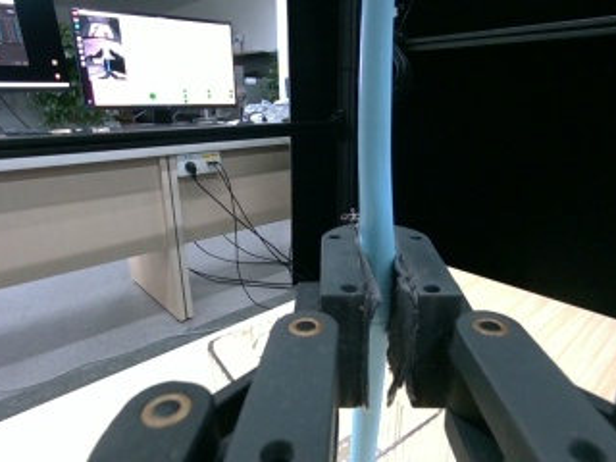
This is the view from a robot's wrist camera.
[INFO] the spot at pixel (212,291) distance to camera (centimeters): 207
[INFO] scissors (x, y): not in view
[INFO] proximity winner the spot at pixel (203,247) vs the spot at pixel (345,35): spot at pixel (345,35)
